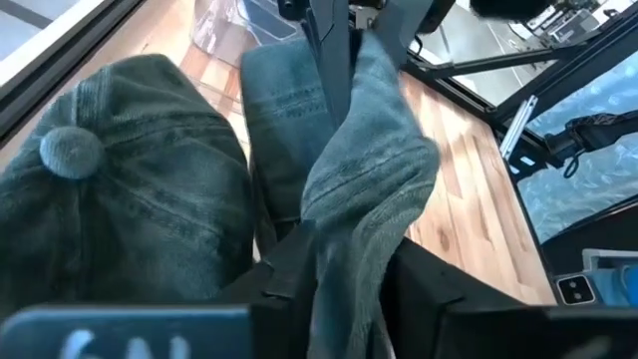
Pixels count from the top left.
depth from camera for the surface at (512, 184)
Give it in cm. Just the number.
69.3

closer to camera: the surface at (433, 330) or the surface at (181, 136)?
surface at (433, 330)

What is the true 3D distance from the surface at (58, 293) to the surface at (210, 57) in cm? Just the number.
37.5

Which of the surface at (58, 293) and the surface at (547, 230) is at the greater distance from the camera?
surface at (547, 230)

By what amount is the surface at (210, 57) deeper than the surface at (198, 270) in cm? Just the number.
29.2

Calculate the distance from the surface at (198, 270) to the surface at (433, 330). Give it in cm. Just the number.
8.7

